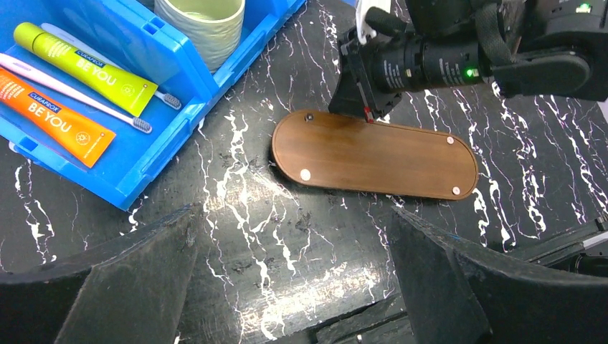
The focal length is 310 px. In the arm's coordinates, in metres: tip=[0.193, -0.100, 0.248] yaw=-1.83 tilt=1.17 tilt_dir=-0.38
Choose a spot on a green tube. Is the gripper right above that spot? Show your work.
Green tube: pixel (84, 61)
Where the gripper would land: (242, 241)
Error right in the image ≈ -0.187 m
Error up in the image ≈ 0.190 m
Image right, in the arm's axes = (cos(yaw), sin(yaw)) = (cos(-1.83), sin(-1.83)) = (-0.256, -0.967)
Image up, in the arm's axes = (-sin(yaw), cos(yaw)) = (0.967, -0.256)
Move = error right * image right + error up * image up = -0.187 * (-0.256, -0.967) + 0.190 * (0.967, -0.256) = (0.232, 0.132) m
Target = tip + move = (0.193, -0.100) + (0.232, 0.132) = (0.425, 0.032) m
Distance to move = sqrt(0.232^2 + 0.132^2) = 0.267 m
Lined up (within 0.02 m)? 0.267 >= 0.02, so no
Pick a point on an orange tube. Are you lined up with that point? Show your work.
Orange tube: pixel (53, 115)
Where the gripper would land: (242, 241)
Error right in the image ≈ -0.207 m
Error up in the image ≈ 0.125 m
Image right, in the arm's axes = (cos(yaw), sin(yaw)) = (cos(-1.83), sin(-1.83)) = (-0.256, -0.967)
Image up, in the arm's axes = (-sin(yaw), cos(yaw)) = (0.967, -0.256)
Move = error right * image right + error up * image up = -0.207 * (-0.256, -0.967) + 0.125 * (0.967, -0.256) = (0.174, 0.168) m
Target = tip + move = (0.193, -0.100) + (0.174, 0.168) = (0.367, 0.068) m
Distance to move = sqrt(0.174^2 + 0.168^2) = 0.242 m
Lined up (within 0.02 m)? 0.242 >= 0.02, so no
